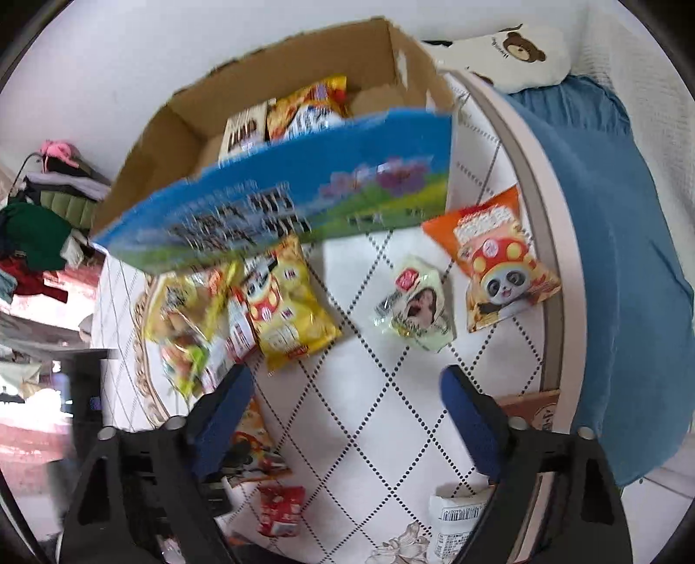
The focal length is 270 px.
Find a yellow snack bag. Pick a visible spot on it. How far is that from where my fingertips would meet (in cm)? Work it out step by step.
Where the fingertips would meet: pixel (346, 370), depth ≈ 12.9 cm
Yellow snack bag: pixel (290, 324), depth ≈ 20.5 cm
Forward = object depth − fingertip depth = 20.5 − 12.9 = 7.6 cm
Right of the fingertips ≈ -4.2 cm
Down from the fingertips ≈ -1.5 cm
Total distance = √(forward² + right² + down²) = √(7.6² + (-4.2)² + (-1.5)²) = 8.8 cm
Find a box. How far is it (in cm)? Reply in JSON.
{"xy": [174, 208], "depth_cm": 15.3}
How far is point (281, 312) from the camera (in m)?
0.21
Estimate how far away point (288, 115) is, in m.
0.26
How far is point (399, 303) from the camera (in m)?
0.21
